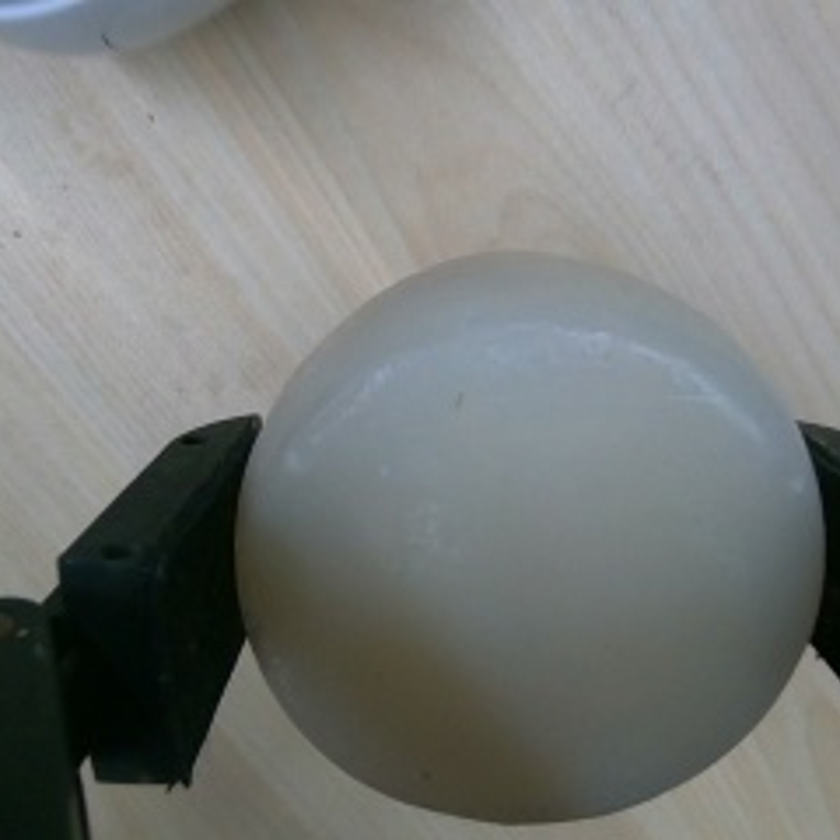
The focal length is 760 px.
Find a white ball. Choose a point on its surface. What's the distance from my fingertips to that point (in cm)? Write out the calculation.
Where the fingertips would meet: pixel (510, 463), depth ~ 11.2 cm
White ball: pixel (530, 533), depth ~ 7.5 cm
Ahead = object depth - fingertip depth = 7.5 - 11.2 = -3.7 cm
Right of the fingertips ~ -0.1 cm
Down from the fingertips ~ 0.5 cm
Distance = sqrt(ahead**2 + right**2 + down**2) = sqrt((-3.7)**2 + (-0.1)**2 + 0.5**2) = 3.7 cm
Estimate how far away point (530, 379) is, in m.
0.072
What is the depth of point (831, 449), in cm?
8.9
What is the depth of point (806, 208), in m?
0.190
